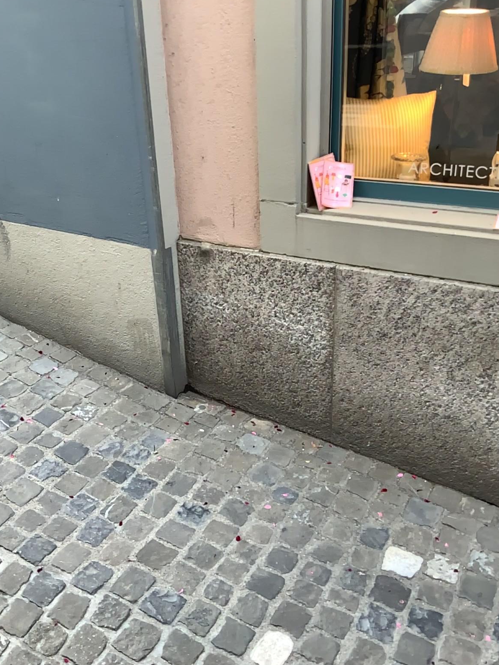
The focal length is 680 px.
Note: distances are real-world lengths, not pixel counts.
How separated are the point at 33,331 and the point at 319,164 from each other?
1.51 metres

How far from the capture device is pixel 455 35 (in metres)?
2.00

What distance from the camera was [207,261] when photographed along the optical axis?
2420 millimetres

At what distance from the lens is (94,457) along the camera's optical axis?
2305mm

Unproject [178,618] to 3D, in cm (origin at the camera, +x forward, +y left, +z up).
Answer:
(177, 19, -75)

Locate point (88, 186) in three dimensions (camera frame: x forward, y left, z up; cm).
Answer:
(245, 58, 52)

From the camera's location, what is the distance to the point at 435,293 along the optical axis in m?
2.03

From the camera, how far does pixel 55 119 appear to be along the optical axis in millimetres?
2392

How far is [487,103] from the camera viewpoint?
3.67 m

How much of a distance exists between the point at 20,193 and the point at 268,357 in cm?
117

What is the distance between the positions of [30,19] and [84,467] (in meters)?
1.51

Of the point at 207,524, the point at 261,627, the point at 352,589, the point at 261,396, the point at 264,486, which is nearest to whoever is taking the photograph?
the point at 261,627

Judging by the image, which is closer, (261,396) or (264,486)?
(264,486)

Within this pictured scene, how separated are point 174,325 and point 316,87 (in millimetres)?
994

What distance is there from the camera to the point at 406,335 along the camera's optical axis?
2131 millimetres

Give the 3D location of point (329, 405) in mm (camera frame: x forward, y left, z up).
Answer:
(2372, -277, -254)

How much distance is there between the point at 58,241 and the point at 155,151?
640mm

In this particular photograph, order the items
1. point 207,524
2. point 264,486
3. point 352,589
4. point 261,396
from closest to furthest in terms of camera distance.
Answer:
point 352,589
point 207,524
point 264,486
point 261,396

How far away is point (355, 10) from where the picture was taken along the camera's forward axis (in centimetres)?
221

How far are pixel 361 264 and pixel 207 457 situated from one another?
84 centimetres

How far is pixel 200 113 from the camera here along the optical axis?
2201 mm

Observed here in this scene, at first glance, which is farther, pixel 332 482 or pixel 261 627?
pixel 332 482

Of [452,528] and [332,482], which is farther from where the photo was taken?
[332,482]
